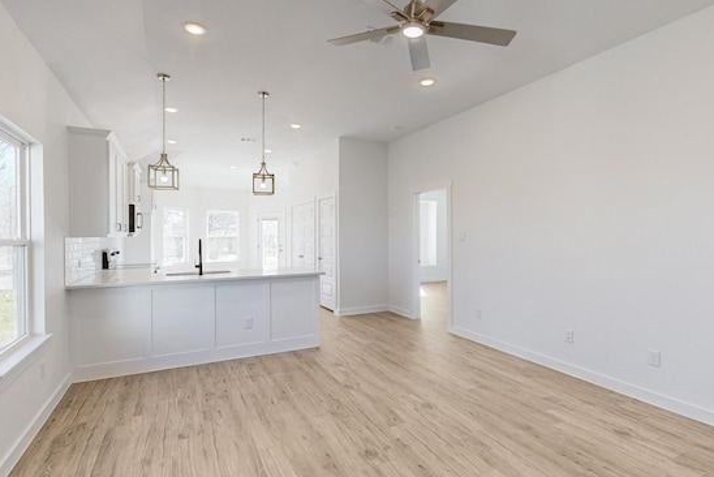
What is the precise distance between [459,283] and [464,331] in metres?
0.63

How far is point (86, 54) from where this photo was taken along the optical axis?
9.47 ft

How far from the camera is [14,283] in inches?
101

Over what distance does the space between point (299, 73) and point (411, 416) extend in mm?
3251

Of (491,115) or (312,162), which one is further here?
(312,162)

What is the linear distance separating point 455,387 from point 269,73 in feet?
11.4

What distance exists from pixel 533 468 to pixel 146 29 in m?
4.02

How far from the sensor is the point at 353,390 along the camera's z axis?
328 cm

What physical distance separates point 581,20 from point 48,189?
4308mm

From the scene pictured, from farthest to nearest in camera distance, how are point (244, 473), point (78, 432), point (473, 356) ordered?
point (473, 356) → point (78, 432) → point (244, 473)

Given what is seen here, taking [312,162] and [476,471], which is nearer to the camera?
[476,471]

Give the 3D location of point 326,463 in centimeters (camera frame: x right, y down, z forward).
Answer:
(-19, 136, 224)

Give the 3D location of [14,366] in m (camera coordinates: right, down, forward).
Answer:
(-2.03, 0.76, 2.18)

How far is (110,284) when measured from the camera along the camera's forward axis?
11.4 feet

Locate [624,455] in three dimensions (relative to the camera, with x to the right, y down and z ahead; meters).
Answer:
(1.67, 1.35, 2.32)

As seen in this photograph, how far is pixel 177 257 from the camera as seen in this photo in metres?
9.72

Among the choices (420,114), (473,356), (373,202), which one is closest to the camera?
(473,356)

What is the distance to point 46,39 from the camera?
2587 millimetres

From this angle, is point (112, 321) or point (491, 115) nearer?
point (112, 321)

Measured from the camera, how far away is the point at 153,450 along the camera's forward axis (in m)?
2.37

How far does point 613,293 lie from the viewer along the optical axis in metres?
3.28

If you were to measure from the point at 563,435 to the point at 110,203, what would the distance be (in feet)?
14.0

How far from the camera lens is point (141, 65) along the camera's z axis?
336 centimetres
